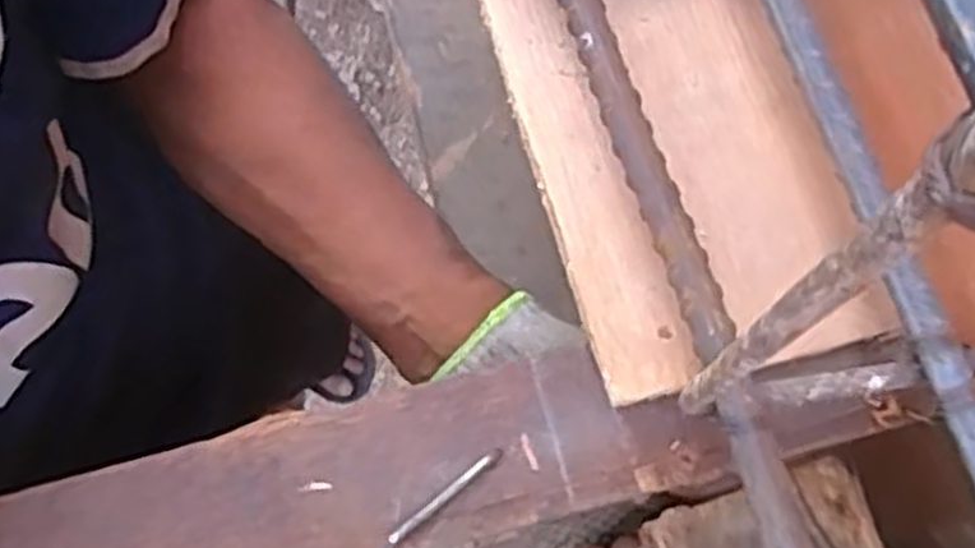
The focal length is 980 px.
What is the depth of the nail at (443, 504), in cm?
29.5
